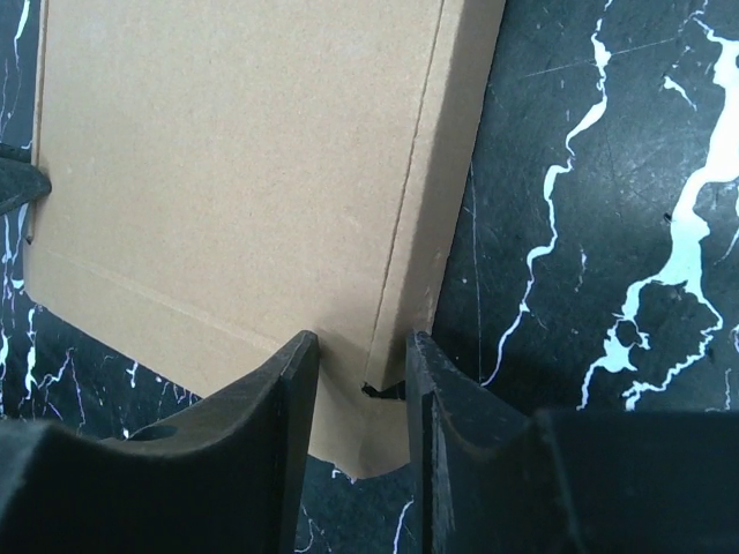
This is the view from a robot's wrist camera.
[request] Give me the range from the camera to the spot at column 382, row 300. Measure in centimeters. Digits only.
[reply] 14
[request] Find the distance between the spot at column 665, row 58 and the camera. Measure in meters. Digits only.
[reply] 0.13
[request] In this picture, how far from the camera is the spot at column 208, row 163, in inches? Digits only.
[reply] 7
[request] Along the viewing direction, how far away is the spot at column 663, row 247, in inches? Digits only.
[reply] 5
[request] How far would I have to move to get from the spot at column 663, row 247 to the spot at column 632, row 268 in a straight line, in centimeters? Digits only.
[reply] 1
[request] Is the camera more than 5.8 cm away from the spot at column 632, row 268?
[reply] yes
